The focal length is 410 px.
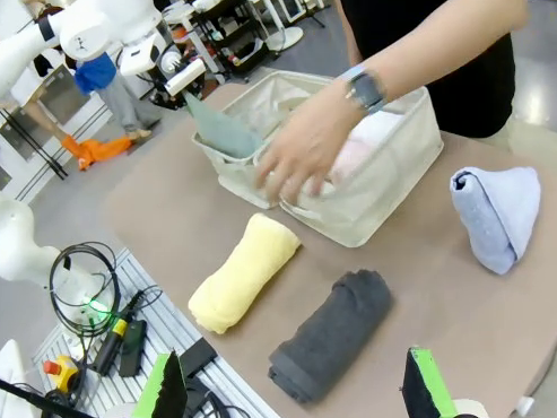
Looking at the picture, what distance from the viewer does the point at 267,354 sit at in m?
0.626

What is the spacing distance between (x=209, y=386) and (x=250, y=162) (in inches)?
18.44

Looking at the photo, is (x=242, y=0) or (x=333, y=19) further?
(x=333, y=19)

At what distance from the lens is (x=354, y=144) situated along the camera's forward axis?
2.403 ft

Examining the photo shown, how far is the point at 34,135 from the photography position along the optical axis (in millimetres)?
3822

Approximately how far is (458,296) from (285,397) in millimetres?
295

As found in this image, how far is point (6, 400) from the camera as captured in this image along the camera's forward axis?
91.6 cm

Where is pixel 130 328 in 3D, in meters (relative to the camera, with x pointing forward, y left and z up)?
(0.986, 0.386, -0.303)

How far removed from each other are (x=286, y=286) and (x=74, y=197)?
3.403 meters

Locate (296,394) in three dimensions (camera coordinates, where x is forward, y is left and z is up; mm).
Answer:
(508, -23, -247)

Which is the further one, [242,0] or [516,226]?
[242,0]

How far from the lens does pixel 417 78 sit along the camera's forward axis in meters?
0.487

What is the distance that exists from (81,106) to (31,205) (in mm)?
1215

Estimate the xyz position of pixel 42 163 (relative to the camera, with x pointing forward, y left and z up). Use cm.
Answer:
(399.2, 259.4, 53.8)

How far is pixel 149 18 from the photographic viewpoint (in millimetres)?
635

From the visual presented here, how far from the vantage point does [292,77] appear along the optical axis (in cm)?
94.0

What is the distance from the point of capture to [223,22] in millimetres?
3187

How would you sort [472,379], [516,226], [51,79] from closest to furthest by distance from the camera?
1. [472,379]
2. [516,226]
3. [51,79]

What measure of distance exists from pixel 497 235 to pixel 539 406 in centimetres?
99.3

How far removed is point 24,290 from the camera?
9.614 feet

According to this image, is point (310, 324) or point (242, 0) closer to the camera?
point (310, 324)

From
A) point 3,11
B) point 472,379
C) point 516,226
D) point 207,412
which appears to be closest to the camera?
point 472,379

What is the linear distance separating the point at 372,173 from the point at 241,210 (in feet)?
1.130
